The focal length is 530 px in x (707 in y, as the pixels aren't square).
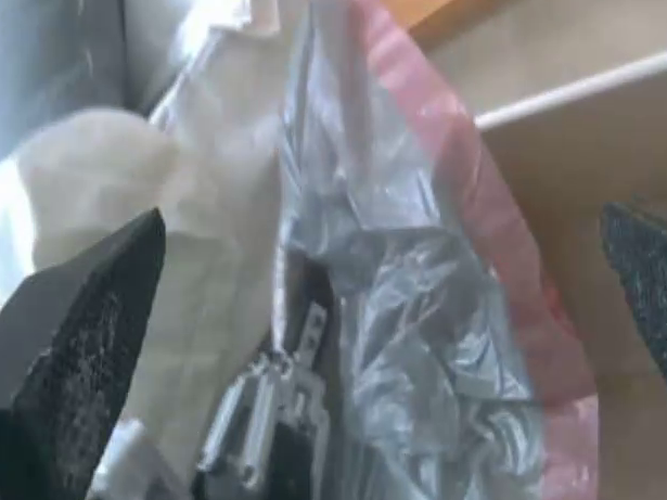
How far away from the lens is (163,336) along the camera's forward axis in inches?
19.26

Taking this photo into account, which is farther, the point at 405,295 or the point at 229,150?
the point at 229,150

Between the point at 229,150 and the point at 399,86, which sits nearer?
the point at 399,86

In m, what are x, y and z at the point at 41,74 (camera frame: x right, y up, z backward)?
(-0.356, 0.161, -0.632)

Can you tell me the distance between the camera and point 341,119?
0.917 feet

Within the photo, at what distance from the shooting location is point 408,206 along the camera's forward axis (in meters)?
0.266

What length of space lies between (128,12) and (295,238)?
0.530 metres

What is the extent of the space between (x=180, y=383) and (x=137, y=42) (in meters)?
0.392

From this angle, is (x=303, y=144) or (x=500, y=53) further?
(x=500, y=53)

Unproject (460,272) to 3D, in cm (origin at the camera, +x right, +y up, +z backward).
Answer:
(6.2, -0.8, -25.9)

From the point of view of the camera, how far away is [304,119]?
294 millimetres

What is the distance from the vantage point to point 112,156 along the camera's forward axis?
44.1 centimetres

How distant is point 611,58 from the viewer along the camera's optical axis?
365 mm

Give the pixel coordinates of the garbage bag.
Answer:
[401,341]

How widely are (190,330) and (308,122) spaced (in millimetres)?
272

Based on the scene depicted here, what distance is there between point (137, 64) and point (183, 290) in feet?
1.107

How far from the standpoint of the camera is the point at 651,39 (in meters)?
0.342

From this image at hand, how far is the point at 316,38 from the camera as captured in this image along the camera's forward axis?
0.284 metres
